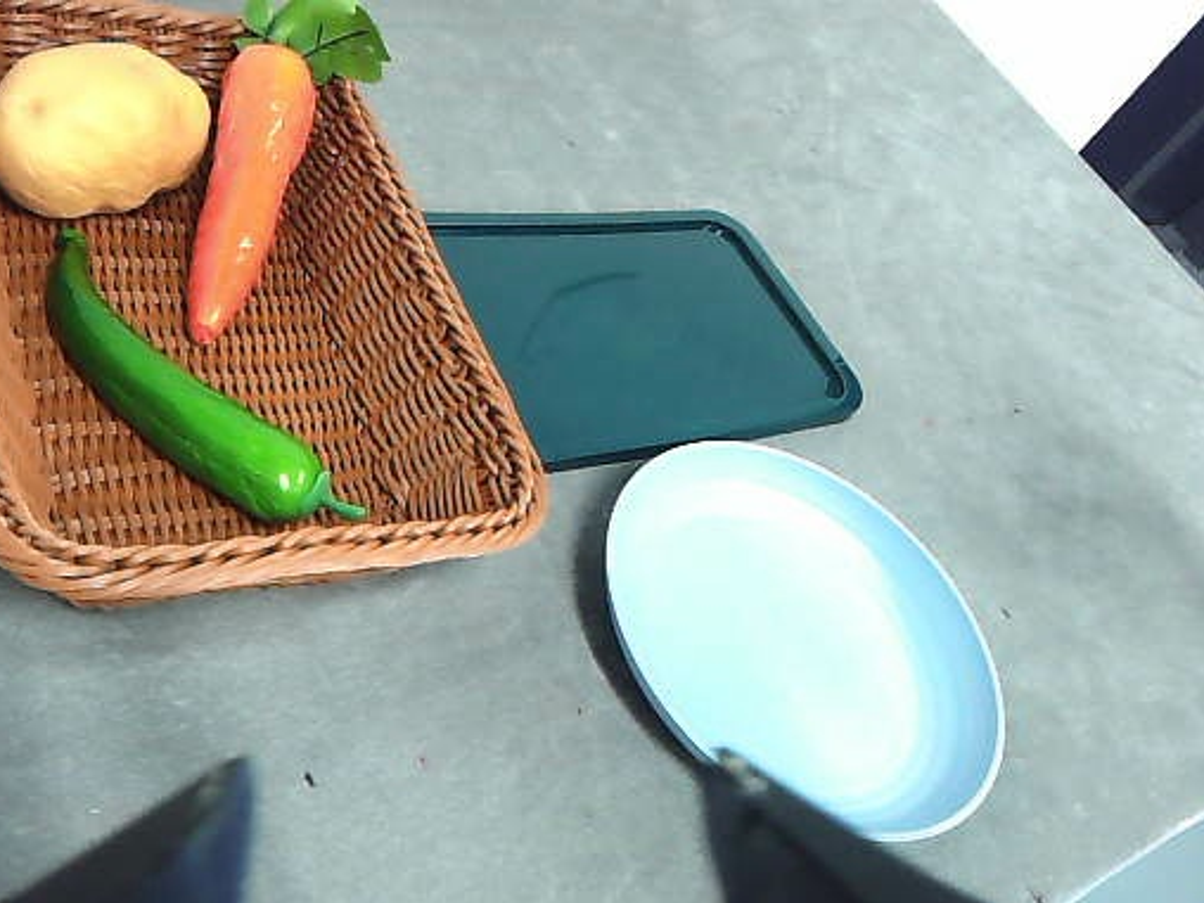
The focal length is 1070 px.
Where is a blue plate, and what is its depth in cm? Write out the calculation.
Pixel: (792, 629)
Opposite edges: (608, 539), (1004, 726)
Span in the image = √((1004 − 608)² + (726 − 539)²) = 438 px
Physical span ≈ 19.3 cm
Distance = focal length × physical span / span in the image = 1070 × 19.3 / 438 = 47.1 cm
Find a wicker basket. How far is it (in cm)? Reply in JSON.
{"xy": [356, 344], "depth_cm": 45.4}
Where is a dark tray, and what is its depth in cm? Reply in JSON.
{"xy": [645, 332], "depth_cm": 56.4}
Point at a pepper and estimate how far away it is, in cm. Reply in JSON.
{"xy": [235, 451], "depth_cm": 37.3}
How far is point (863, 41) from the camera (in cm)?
89.2
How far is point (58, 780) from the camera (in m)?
0.328
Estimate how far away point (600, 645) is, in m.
0.440
